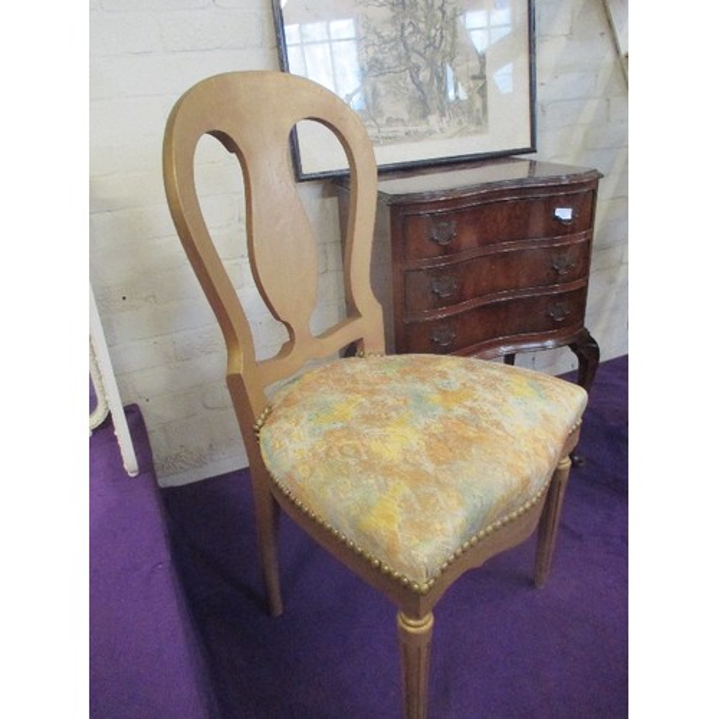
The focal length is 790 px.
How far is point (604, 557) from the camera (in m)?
1.826
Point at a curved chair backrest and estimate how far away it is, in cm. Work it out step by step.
Location: (272, 217)
Opposite edges: (243, 74), (301, 367)
Span in pixels = √((301 - 243)² + (367 - 74)²) = 299 px
True span ≈ 55.9 cm
Depth = focal length · true span / span in pixels = 790 · 55.9 / 299 = 147.7 cm
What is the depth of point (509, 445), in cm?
132.5
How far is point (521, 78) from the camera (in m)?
2.037
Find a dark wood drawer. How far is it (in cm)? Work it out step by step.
Location: (495, 223)
Opposite edges: (401, 239), (593, 207)
Span in pixels = √((593 - 401)² + (239 - 207)²) = 195 px
True span ≈ 43.9 cm
Depth = focal length · true span / span in pixels = 790 · 43.9 / 195 = 177.9 cm
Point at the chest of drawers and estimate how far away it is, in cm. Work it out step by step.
Location: (488, 259)
Opposite edges: (373, 259), (588, 262)
Span in pixels = √((588 - 373)² + (262 - 259)²) = 215 px
True span ≈ 49.7 cm
Depth = focal length · true span / span in pixels = 790 · 49.7 / 215 = 182.6 cm
